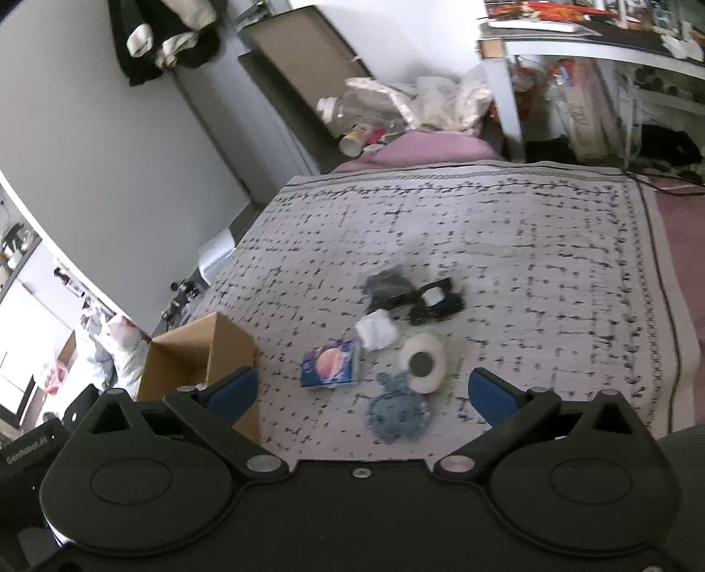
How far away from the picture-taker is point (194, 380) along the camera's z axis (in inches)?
18.01

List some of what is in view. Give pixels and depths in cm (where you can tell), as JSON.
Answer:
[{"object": "white round toy", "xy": [424, 361], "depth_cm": 30.5}, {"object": "cluttered desk", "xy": [594, 48]}, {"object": "box", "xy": [193, 352], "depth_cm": 43.9}, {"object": "blue-grey plush", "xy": [396, 414], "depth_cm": 29.5}, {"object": "pink pillow", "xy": [419, 147], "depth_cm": 63.3}, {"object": "blue packet", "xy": [329, 364], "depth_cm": 36.5}]

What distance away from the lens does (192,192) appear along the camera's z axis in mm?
1407

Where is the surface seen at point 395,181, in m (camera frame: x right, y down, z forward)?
(0.060, -0.196, 0.572)

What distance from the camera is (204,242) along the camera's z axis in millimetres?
1507

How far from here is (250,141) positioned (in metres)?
1.371

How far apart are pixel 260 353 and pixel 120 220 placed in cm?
116.1

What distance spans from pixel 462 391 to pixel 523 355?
7.2cm

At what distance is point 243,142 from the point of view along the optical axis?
139.3cm

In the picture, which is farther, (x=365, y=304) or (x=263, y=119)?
(x=263, y=119)

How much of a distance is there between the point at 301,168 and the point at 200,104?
2.063 feet

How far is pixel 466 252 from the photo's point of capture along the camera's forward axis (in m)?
0.416

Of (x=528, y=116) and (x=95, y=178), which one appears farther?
(x=95, y=178)

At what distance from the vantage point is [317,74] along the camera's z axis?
0.765m

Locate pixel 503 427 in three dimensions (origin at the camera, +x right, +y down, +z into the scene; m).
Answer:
(0.033, 0.032, 0.067)

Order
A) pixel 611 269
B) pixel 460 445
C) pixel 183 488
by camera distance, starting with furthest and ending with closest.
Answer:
pixel 611 269 → pixel 460 445 → pixel 183 488

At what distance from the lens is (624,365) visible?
24.4 centimetres

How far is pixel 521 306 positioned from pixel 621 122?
2.352 ft
